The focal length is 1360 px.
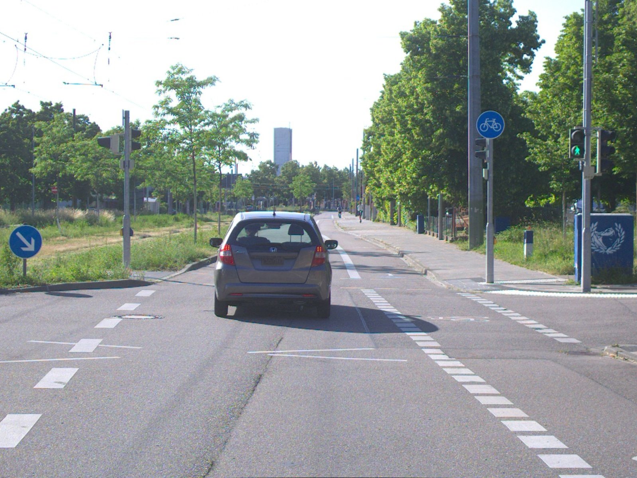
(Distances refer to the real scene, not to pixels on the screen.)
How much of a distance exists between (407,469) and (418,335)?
948 cm

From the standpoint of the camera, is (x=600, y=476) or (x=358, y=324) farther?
(x=358, y=324)

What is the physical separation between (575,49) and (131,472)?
59.7 meters

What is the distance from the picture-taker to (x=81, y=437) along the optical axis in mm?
9300

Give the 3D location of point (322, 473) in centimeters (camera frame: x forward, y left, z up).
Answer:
(803, -3, -137)

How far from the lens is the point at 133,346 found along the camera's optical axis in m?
15.5

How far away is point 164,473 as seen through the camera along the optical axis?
26.2 feet

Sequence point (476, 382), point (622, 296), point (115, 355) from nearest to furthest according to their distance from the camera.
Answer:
point (476, 382) < point (115, 355) < point (622, 296)

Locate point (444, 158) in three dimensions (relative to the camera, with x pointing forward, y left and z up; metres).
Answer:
(56.26, -5.21, 3.28)

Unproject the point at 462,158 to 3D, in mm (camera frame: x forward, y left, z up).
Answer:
(55366, -5839, 3239)

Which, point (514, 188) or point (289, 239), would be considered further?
point (514, 188)

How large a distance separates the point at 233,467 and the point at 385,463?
0.95 m

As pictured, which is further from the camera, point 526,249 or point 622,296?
point 526,249

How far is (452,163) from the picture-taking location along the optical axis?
5608 centimetres

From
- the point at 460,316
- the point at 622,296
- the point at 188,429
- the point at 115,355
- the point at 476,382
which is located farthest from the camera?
the point at 622,296

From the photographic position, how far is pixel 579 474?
805 cm

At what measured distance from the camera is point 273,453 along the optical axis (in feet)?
28.5

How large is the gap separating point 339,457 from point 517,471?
3.75 ft

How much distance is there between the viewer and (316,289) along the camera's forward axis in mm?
18436

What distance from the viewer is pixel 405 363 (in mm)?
14267

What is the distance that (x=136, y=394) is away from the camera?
11.6 metres

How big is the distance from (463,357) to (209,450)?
6.48 metres

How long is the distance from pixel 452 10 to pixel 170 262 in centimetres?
2642
